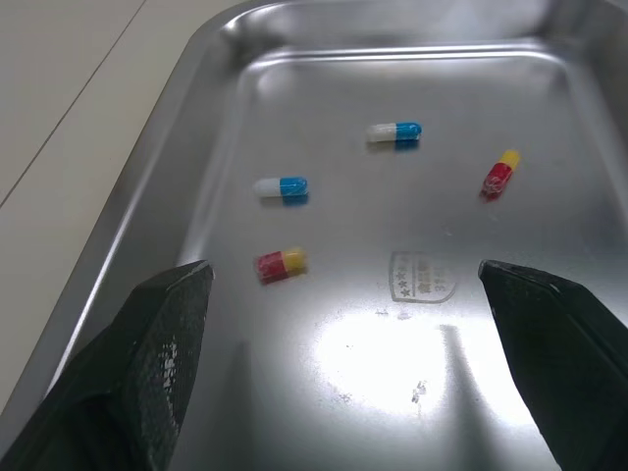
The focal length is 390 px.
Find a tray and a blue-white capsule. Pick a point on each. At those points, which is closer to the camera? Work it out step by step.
Tray: at (332, 370), depth ≈ 11.9 cm
Blue-white capsule: at (393, 131), depth ≈ 16.7 cm
Depths: 11.9 < 16.7
Closer to the camera: tray
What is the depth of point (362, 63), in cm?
20.6
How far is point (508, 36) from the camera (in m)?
0.193
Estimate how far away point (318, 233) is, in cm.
14.9
